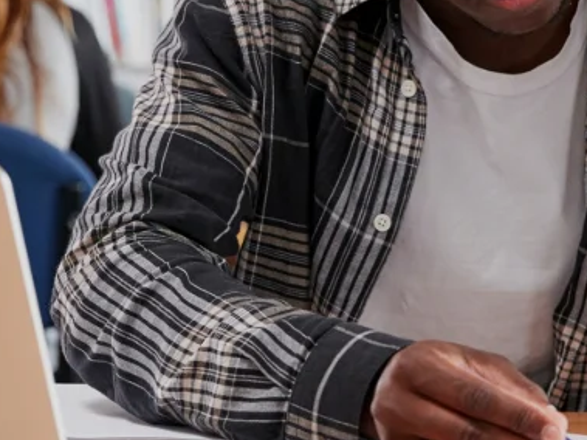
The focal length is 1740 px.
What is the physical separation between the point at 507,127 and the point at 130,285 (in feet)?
1.43

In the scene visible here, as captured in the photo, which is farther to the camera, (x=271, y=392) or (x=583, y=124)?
(x=583, y=124)

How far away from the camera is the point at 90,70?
11.2 ft

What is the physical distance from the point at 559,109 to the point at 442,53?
0.12 meters

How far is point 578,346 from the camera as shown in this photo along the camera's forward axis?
157 centimetres

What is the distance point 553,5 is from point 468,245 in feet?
0.82

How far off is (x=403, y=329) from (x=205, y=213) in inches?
10.9

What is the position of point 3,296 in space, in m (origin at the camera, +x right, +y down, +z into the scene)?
(-0.14, 0.04, 0.87)

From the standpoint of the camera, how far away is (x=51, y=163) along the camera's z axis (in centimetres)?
236

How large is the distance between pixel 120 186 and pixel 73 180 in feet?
3.17

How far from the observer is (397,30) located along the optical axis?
62.7 inches

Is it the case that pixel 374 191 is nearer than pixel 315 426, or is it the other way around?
pixel 315 426

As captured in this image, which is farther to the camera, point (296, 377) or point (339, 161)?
point (339, 161)

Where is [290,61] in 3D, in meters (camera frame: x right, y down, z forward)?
(0.00, -0.14, 1.57)

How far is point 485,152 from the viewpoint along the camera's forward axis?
1597mm

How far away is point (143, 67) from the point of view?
5.34 meters

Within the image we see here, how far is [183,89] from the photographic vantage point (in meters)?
1.52

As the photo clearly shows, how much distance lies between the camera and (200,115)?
1.49 meters

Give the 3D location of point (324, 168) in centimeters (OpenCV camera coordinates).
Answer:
(3, -5, 159)

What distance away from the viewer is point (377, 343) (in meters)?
1.15

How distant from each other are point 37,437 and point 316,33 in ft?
2.48
